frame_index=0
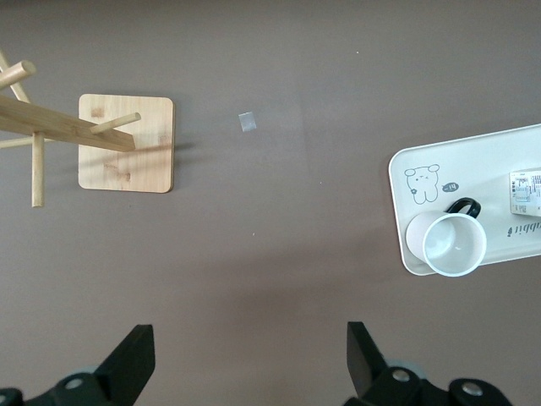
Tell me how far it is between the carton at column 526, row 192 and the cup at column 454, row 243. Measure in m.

0.136 m

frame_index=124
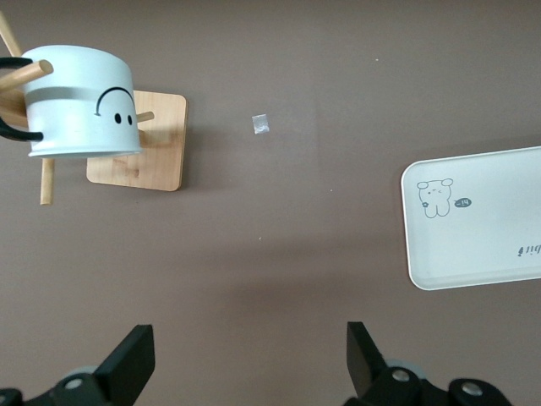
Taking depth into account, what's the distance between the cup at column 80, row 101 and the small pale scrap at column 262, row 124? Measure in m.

0.318 m

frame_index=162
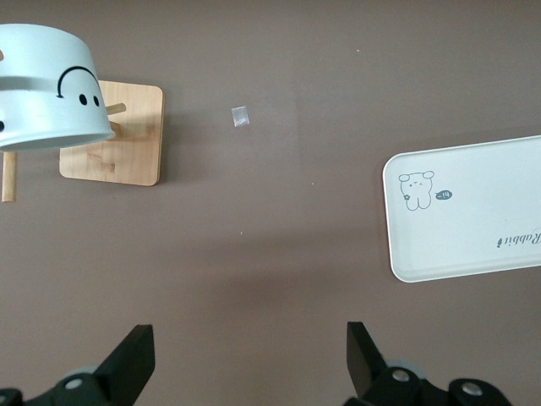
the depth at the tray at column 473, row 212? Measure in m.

0.555 m

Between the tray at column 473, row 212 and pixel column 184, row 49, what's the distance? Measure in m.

0.551 m

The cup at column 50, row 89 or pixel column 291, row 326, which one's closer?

the cup at column 50, row 89

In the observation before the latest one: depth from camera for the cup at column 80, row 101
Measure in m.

0.267 m

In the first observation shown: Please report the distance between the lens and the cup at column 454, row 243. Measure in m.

0.569 m

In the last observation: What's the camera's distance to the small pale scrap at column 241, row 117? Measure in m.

0.534 m

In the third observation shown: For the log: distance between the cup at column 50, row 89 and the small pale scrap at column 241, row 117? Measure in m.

0.310 m

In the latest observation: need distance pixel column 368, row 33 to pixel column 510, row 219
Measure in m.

0.395 m

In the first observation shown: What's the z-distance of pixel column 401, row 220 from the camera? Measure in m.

0.566 m

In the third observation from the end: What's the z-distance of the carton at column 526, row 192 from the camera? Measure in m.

0.527 m

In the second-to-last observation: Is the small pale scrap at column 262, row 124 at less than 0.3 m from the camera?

no

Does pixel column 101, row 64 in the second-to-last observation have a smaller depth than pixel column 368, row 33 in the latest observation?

yes

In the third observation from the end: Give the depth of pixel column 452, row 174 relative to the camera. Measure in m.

0.559 m

